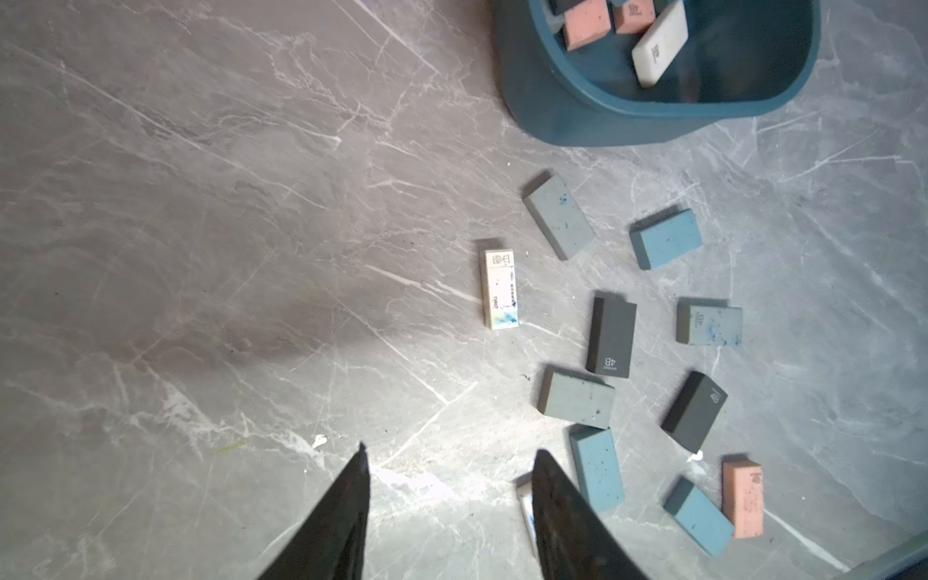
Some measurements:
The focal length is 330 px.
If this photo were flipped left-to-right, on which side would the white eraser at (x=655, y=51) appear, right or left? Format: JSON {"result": "left"}
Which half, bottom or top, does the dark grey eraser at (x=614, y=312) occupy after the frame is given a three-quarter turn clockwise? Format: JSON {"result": "top"}
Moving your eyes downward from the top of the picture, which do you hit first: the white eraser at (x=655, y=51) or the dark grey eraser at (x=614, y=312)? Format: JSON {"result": "the white eraser"}
